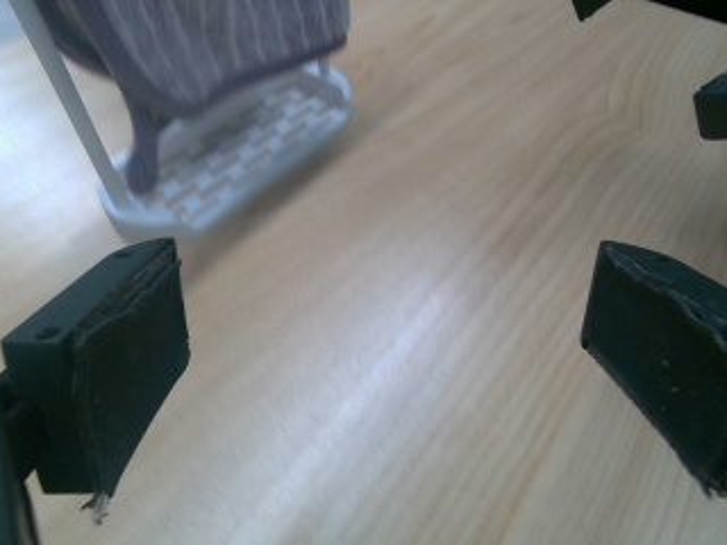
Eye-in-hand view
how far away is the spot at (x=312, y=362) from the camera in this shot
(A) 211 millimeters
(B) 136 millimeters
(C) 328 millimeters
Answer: A
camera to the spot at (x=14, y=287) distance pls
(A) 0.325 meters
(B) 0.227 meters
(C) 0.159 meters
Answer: B
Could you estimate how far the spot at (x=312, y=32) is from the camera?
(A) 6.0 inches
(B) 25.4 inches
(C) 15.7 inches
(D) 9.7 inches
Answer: D
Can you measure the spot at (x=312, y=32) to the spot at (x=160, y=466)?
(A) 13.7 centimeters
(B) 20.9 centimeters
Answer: B
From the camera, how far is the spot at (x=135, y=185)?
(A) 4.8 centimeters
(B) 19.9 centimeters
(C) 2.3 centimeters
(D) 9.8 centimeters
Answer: B
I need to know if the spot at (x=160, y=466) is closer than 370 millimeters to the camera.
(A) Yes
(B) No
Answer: A
